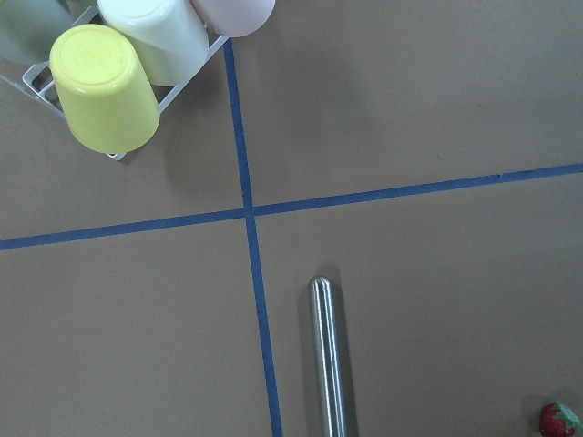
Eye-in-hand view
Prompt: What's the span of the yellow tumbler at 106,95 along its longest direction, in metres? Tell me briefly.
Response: Roughly 0.099 m at its longest.

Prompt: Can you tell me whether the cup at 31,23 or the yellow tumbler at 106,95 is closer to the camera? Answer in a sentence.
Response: It looks like the yellow tumbler is nearer.

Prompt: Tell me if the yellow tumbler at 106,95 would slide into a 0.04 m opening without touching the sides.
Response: No

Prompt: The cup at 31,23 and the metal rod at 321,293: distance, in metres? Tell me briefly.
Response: Best guess: 0.341 m.

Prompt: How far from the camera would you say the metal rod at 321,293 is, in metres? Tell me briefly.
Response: 0.416 m from the camera.

